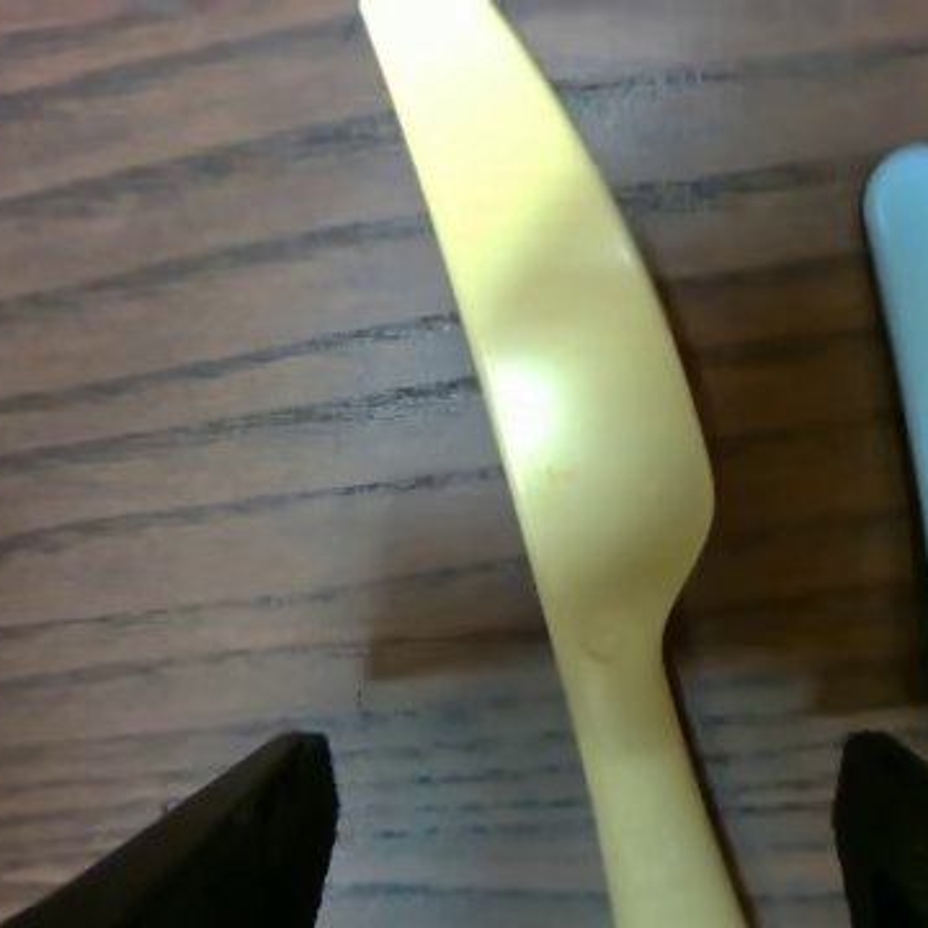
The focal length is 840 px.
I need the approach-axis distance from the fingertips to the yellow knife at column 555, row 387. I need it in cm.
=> 1.9
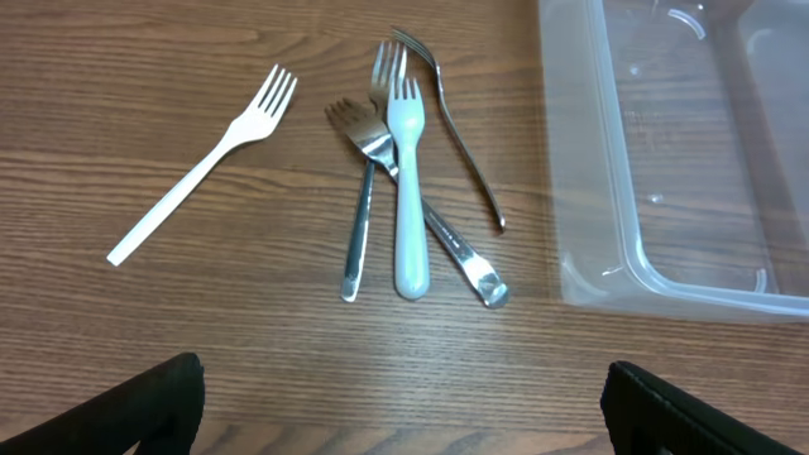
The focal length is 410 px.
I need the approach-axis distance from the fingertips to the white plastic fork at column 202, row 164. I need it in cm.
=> 19.7
